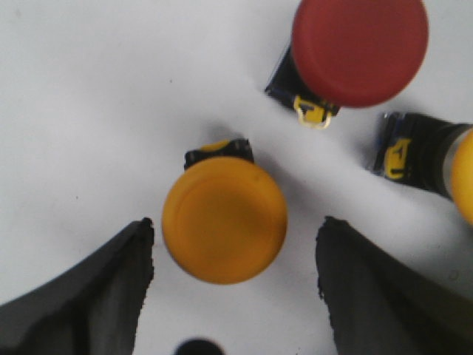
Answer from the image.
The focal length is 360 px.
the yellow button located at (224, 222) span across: 3.7 centimeters
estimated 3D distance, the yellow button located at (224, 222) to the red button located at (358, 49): 6.2 centimeters
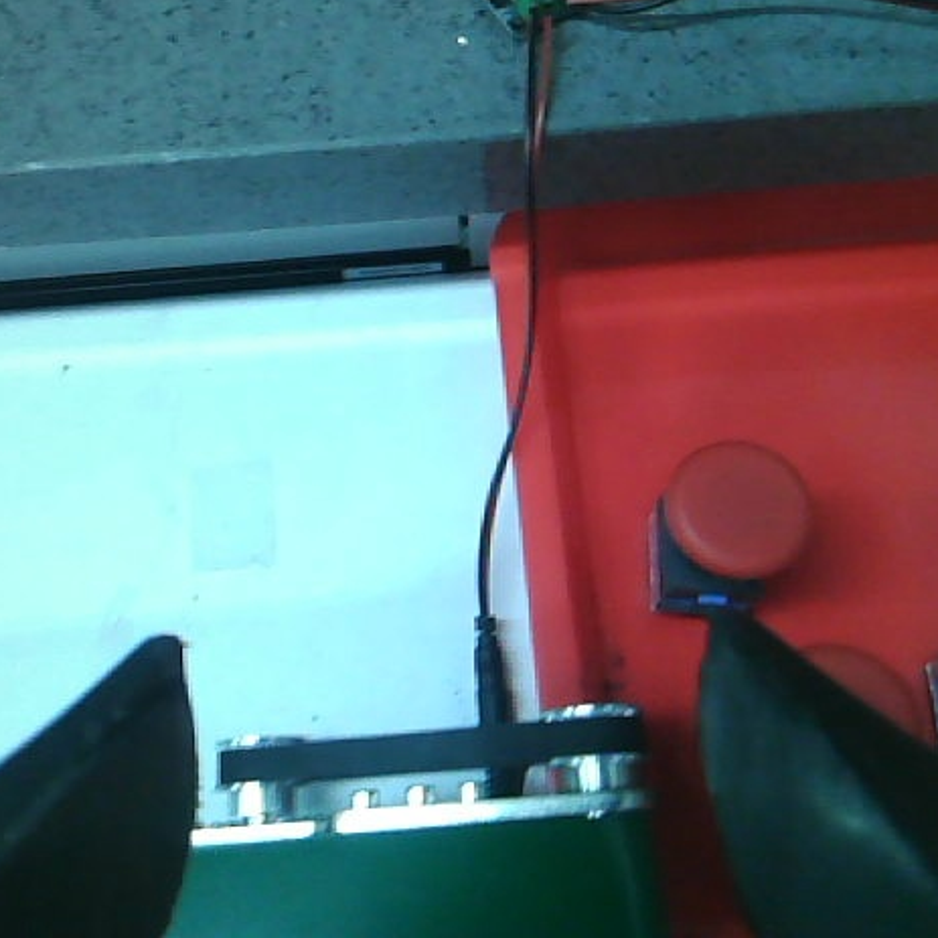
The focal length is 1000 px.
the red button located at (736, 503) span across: 3.7 centimeters
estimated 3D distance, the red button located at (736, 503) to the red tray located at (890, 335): 13.7 centimeters
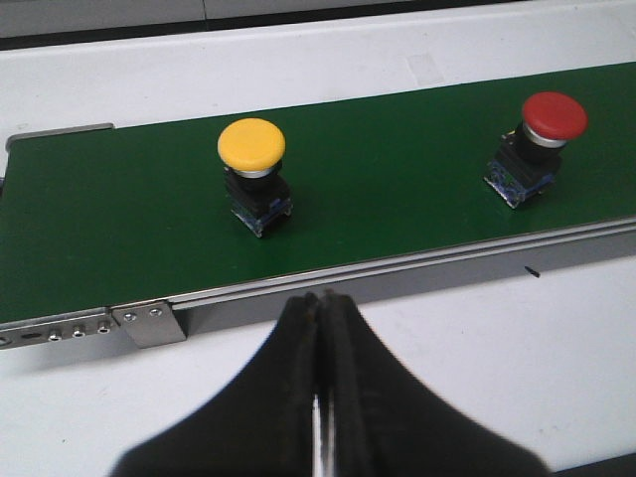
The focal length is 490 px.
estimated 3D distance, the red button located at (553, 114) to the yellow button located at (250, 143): 18.0 centimeters
